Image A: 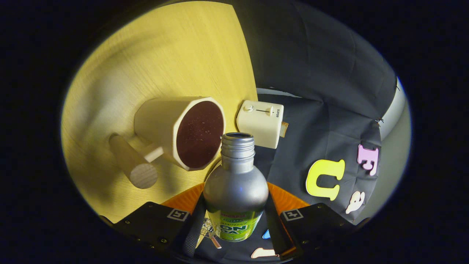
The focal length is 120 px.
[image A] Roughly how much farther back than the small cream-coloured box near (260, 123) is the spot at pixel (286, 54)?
Roughly 10.3 centimeters.
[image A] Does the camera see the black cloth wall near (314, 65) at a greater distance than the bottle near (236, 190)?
Yes.
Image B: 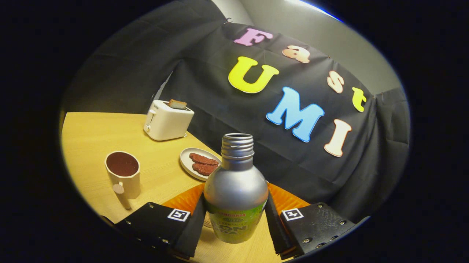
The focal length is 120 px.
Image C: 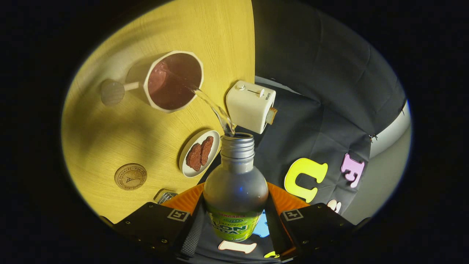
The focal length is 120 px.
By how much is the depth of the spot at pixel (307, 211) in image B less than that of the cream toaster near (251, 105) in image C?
31.0 centimeters.
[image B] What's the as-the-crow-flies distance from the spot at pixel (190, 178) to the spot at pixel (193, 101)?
Roughly 61.2 centimeters.
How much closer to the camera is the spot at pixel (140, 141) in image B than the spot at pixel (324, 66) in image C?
9.6 centimeters.
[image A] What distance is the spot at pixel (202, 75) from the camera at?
Roughly 23.0 centimeters.
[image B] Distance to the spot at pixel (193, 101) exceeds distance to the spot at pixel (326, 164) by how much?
Roughly 17.5 centimeters.
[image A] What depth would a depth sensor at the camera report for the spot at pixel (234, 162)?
Roughly 9.4 centimeters.
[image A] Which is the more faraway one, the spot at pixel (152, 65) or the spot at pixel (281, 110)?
The spot at pixel (281, 110).
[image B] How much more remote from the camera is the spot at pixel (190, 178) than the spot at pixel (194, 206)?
Roughly 24.9 centimeters.
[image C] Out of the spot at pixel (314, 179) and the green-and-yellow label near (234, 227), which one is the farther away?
The spot at pixel (314, 179).
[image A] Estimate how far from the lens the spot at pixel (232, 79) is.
Roughly 34.4 centimeters.
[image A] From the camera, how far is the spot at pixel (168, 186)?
Roughly 20.5 centimeters.
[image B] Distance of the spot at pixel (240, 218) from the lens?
Roughly 8.8 centimeters.
